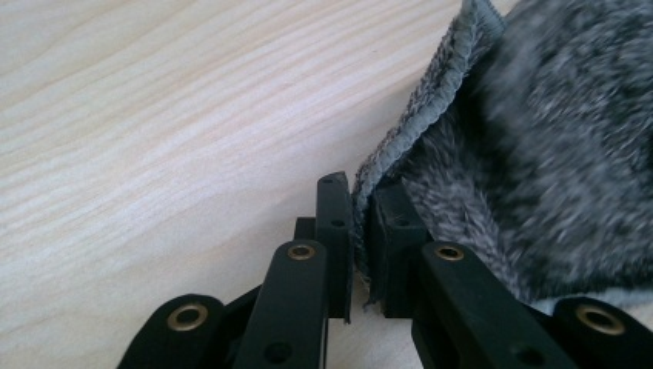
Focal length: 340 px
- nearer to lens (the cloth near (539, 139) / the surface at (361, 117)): the cloth near (539, 139)
